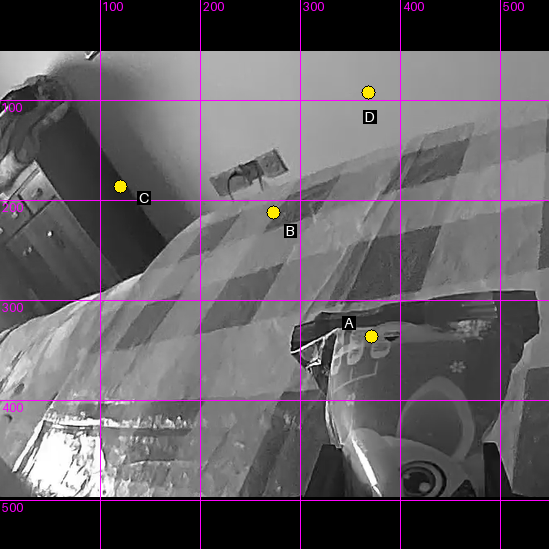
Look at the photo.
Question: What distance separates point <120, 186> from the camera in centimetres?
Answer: 220.2 cm

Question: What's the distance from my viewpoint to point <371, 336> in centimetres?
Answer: 12.4 cm

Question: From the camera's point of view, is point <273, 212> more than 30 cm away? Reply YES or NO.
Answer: YES

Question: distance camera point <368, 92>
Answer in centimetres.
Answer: 141.8 cm

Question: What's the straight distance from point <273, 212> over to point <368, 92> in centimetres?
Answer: 112.1 cm

